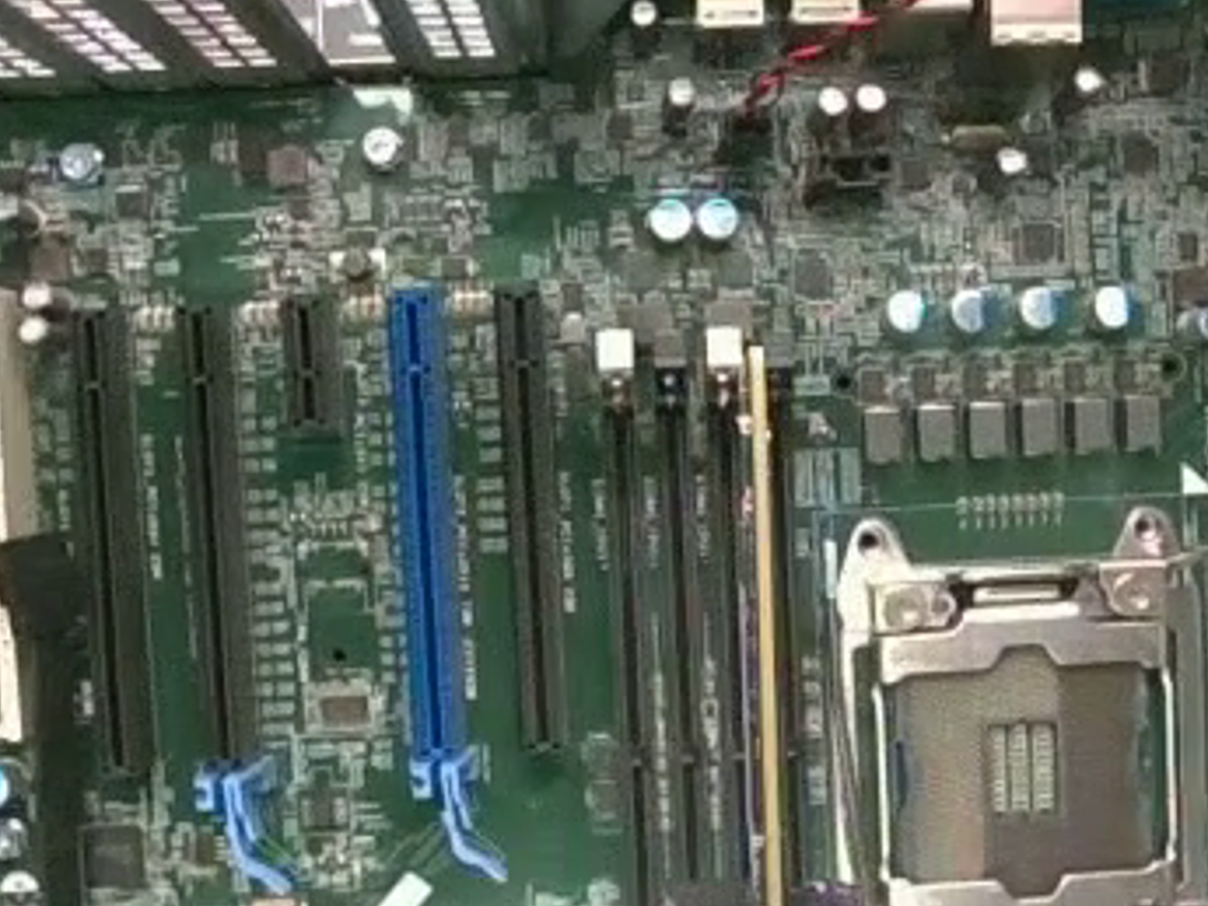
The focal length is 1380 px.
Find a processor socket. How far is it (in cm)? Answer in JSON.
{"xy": [1027, 697], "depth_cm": 27.8}
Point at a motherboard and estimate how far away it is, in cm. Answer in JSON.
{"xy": [358, 400], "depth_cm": 27.3}
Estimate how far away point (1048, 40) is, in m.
0.25
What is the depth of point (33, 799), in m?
0.27
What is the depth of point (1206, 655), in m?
0.28
